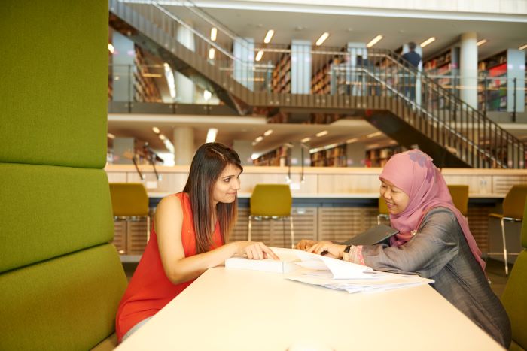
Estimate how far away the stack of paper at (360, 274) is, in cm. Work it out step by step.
Edge pixels: (287, 277), (433, 281)
True size ≈ 37.9 cm
Size in pixels = √((433 - 287)² + (281 - 277)²) = 146 px
Focal length ≈ 430 px
Distance = focal length · true size / size in pixels = 430 · 37.9 / 146 = 111.6 cm
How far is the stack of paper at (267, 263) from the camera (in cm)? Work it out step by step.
Edge pixels: (225, 261), (296, 268)
True size ≈ 21.5 cm
Size in pixels = √((296 - 225)² + (268 - 261)²) = 71 px
Distance = focal length · true size / size in pixels = 430 · 21.5 / 71 = 130.2 cm
